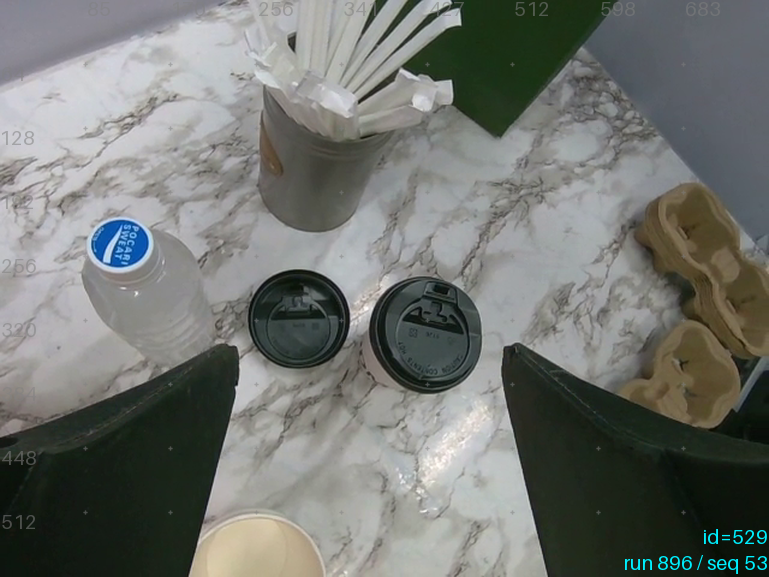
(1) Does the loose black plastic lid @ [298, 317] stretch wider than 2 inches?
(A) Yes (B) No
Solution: A
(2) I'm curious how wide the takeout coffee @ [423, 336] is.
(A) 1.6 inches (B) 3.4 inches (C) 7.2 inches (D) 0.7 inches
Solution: B
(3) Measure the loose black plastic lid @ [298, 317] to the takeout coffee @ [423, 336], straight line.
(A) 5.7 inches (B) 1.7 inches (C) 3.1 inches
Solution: A
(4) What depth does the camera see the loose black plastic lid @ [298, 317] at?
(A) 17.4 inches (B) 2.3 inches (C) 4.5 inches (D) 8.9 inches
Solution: A
